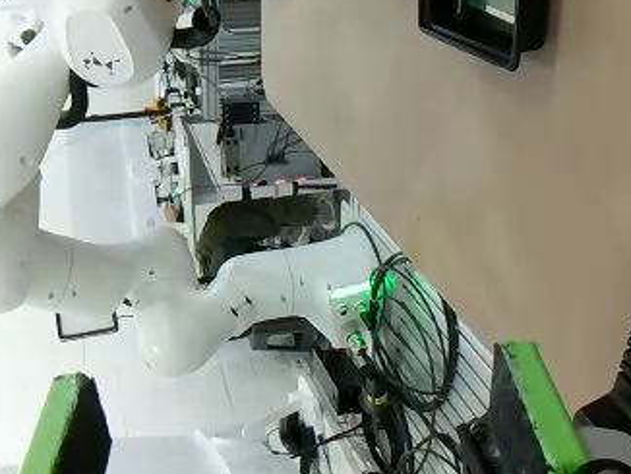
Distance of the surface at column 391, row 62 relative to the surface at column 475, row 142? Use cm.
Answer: 16.4 cm
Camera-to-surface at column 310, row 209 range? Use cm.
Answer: 318.5 cm
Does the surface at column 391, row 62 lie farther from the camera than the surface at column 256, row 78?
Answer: nope
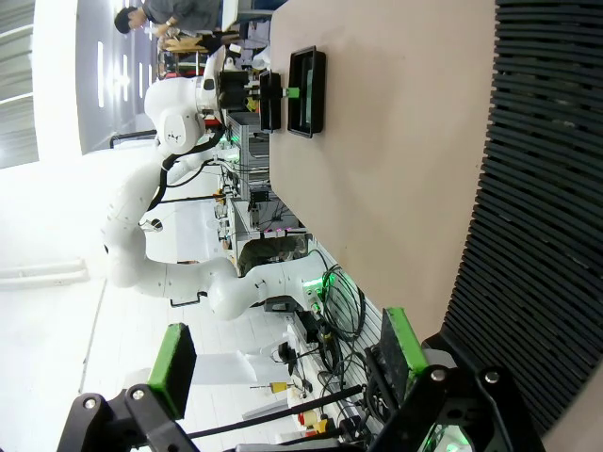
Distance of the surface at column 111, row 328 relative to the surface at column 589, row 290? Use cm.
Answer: 380.7 cm
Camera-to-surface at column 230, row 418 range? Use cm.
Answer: 239.3 cm
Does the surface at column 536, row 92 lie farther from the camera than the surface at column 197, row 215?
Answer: nope
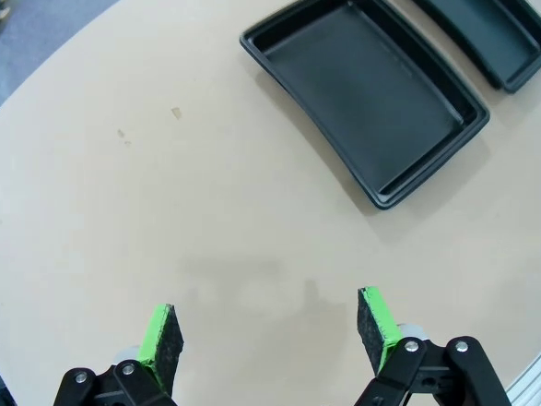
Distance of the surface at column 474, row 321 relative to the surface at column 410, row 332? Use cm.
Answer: 21.2 cm
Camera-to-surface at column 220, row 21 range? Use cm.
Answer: 30.4 cm
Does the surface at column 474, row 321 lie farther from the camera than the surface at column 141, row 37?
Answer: nope
